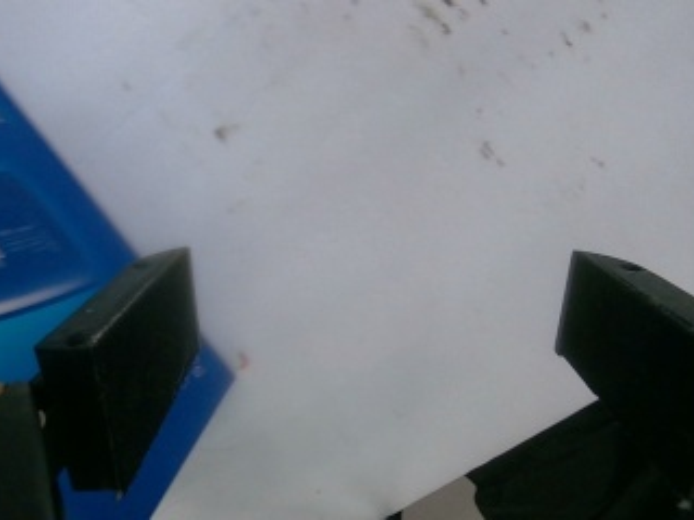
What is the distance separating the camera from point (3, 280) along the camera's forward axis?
179 millimetres

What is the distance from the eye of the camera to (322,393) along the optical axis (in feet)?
0.964

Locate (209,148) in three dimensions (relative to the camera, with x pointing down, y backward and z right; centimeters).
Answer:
(-6.2, -25.9, -7.7)

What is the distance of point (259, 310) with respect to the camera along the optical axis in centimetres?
28.2

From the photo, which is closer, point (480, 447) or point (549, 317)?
point (549, 317)

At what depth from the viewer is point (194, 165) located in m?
0.262

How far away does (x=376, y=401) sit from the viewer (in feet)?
0.963

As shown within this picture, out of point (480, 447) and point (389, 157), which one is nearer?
point (389, 157)

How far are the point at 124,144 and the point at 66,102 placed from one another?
1.53 inches

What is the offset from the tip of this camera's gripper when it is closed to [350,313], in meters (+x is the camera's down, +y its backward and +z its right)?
(0.024, -0.166, -0.004)

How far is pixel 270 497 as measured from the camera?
0.316 metres

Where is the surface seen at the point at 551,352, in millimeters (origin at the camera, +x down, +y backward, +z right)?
(54, -280, 121)

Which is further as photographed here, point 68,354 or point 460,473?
point 460,473

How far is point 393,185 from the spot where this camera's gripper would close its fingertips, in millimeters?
156

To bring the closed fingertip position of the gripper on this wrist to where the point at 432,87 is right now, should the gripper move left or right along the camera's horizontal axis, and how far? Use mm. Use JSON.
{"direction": "right", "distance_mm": 39}

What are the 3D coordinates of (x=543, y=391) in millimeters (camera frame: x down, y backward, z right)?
(79, -287, 118)

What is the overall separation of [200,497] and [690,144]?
0.364 m

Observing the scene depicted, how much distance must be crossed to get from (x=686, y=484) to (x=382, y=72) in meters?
0.221

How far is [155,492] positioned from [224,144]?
6.86 inches

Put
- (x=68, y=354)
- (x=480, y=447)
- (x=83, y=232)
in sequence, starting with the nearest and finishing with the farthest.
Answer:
(x=68, y=354) < (x=83, y=232) < (x=480, y=447)

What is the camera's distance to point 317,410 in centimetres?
29.7

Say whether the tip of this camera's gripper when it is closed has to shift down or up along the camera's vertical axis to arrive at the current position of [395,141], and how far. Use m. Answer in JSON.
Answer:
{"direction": "up", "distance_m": 0.071}

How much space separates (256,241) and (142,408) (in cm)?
19.7

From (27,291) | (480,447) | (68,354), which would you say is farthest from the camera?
(480,447)

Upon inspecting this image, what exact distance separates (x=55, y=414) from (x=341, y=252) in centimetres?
20.9

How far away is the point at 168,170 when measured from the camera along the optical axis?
0.863ft

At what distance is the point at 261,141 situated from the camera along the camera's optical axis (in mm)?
257
